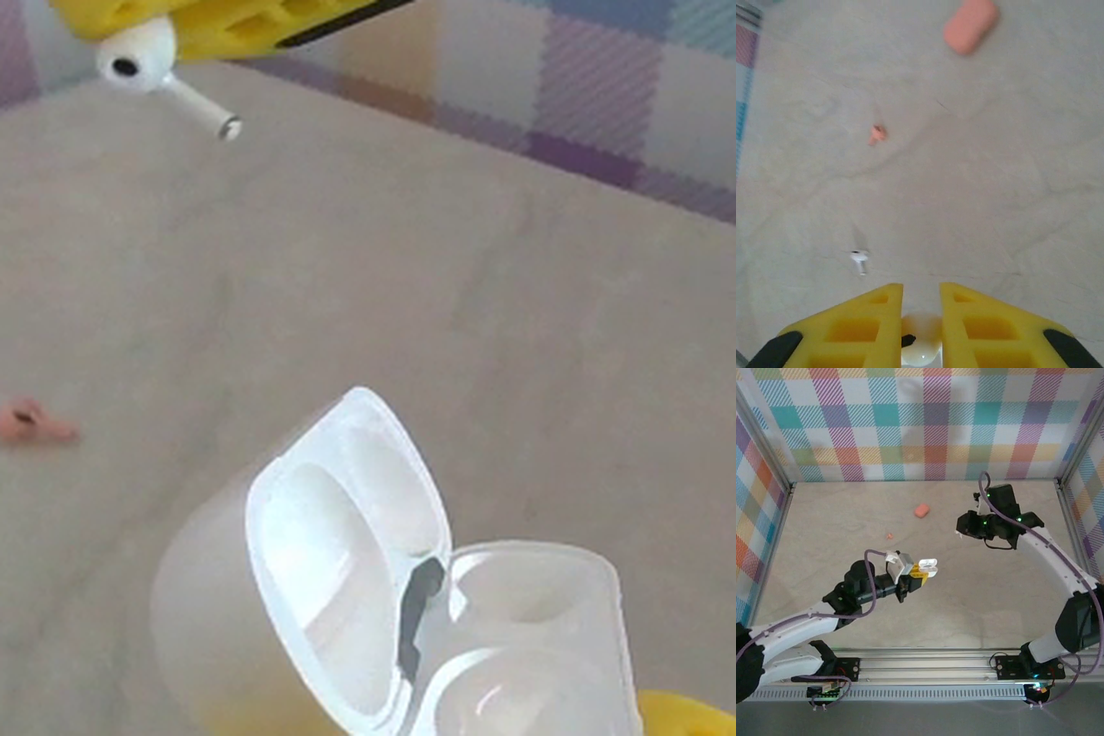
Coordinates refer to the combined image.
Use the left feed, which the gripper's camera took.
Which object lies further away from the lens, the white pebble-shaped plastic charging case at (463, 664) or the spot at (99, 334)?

The spot at (99, 334)

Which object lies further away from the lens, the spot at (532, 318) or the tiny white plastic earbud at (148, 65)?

The spot at (532, 318)

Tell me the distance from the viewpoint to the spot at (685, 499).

41.4 cm

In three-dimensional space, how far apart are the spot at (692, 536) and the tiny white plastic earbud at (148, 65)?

28.8 cm

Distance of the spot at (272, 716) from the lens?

6.8 cm

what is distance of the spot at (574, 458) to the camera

43.4 cm

